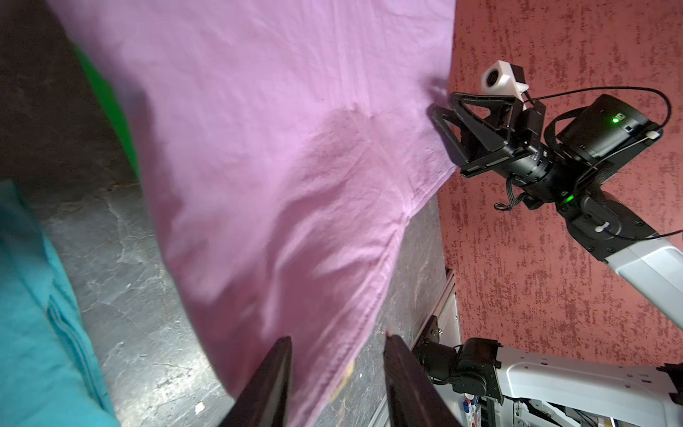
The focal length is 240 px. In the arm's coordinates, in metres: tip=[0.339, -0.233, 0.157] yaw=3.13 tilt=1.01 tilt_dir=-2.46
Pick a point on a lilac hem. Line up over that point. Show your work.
Lilac hem: pixel (361, 325)
Spot straight below the gripper: (331, 344)
Error right in the image ≈ 0.018 m
Error up in the image ≈ 0.002 m
Image right, in the arm's axes = (cos(yaw), sin(yaw)) = (cos(3.13), sin(3.13)) = (-1.000, 0.012)
Image up, in the arm's axes = (-sin(yaw), cos(yaw)) = (-0.012, -1.000)
Move = error right × image right + error up × image up = 0.018 × (-1.000, 0.012) + 0.002 × (-0.012, -1.000) = (-0.018, -0.002) m
Goal = tip + move = (0.339, -0.233) + (-0.018, -0.002) = (0.321, -0.235) m
Length of the move = √((-0.018)² + (-0.002)²) = 0.018 m
Lined up before moving (within 0.02 m)? 0.018 < 0.02, so yes
